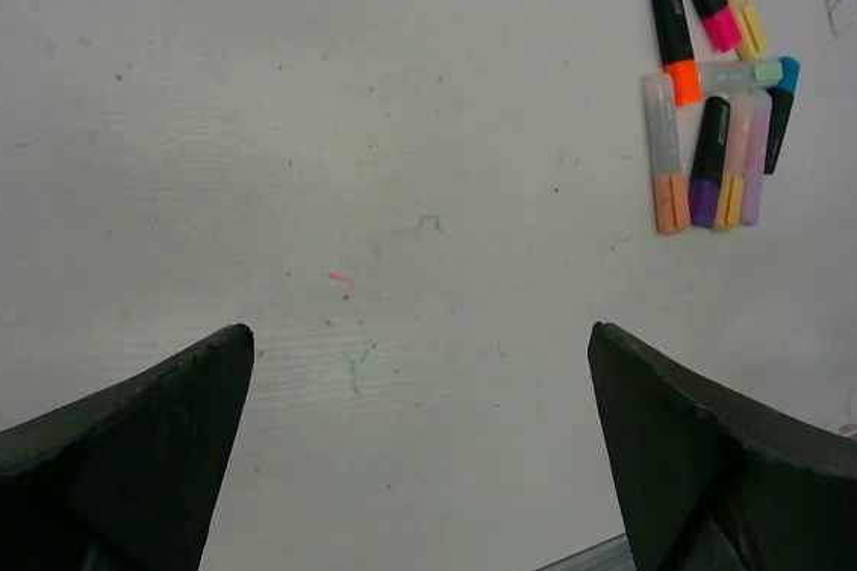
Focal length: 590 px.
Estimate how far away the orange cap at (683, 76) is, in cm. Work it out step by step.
Physical span ≈ 3.3 cm
Edge pixels: (678, 60), (692, 102)
Span in pixels = √((692 − 678)² + (102 − 60)²) = 44 px
Distance from the camera = focal length × physical span / span in pixels = 590 × 3.3 / 44 = 44.2 cm
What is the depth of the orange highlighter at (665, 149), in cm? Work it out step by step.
Physical span ≈ 11.6 cm
Edge pixels: (658, 75), (674, 232)
Span in pixels = √((674 − 658)² + (232 − 75)²) = 158 px
Distance from the camera = focal length × physical span / span in pixels = 590 × 11.6 / 158 = 43.3 cm
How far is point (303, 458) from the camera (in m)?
0.297
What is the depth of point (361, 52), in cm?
31.1
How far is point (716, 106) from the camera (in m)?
0.466
